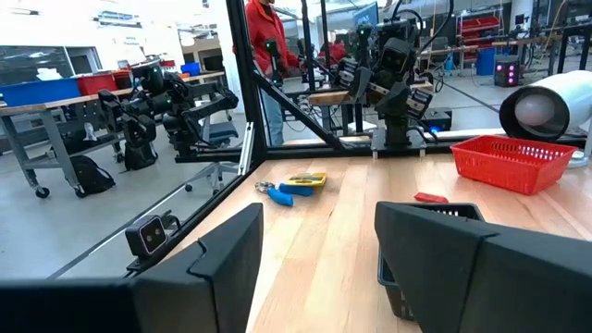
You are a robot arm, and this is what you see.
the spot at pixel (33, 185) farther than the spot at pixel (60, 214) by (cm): 53
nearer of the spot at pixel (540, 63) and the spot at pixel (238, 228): spot at pixel (238, 228)
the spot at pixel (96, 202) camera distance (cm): 280
